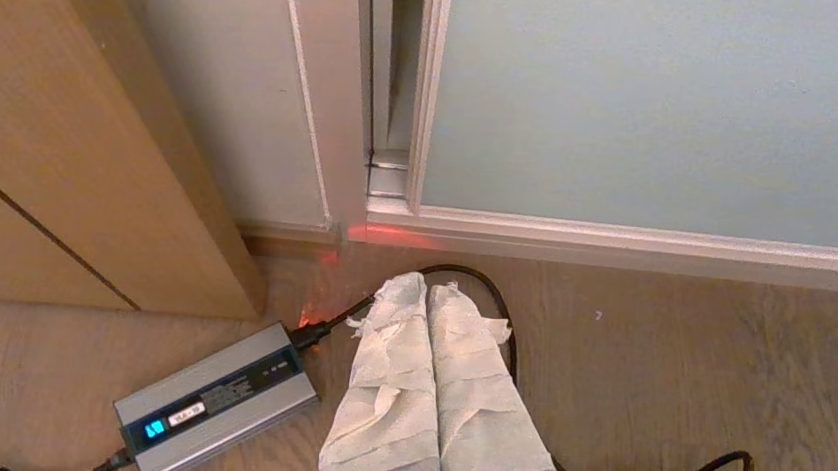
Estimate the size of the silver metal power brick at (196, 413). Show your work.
Real span: about 20.9 cm
Edge pixels: (127, 447), (300, 362)
Span in the image = sqrt((300 - 127)^2 + (447 - 362)^2) = 193 px
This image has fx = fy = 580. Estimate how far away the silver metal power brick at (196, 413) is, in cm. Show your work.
Depth = focal length * real span / span in the image = 580 * 20.9 / 193 = 62.8 cm
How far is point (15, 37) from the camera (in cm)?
30.6
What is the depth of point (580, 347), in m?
0.722
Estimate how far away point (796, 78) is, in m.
0.477
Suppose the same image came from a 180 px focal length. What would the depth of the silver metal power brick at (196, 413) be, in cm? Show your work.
Depth = focal length * real span / span in the image = 180 * 20.9 / 193 = 19.5 cm
